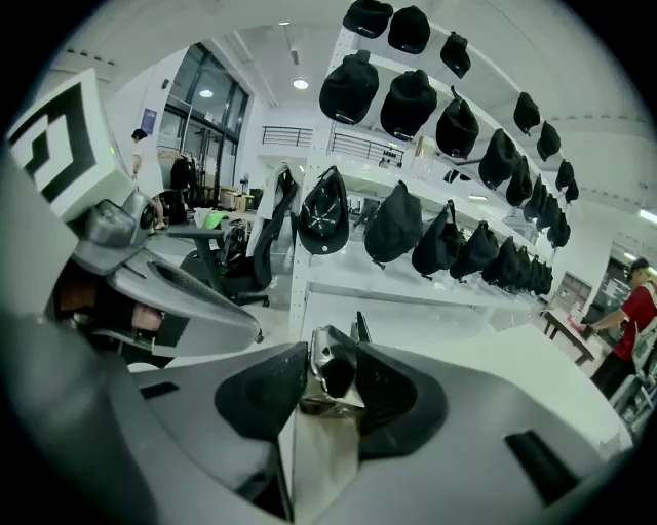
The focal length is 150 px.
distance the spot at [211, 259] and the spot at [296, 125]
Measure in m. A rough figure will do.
Roughly 6.4m.
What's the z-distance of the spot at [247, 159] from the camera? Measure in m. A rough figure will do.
4.4m.
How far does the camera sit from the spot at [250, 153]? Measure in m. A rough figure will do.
I'd say 4.4m.
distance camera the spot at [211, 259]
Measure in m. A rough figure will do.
The camera is 0.6m from the spot at [211, 259].
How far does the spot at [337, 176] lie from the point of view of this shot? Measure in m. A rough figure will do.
Estimated at 0.4m.
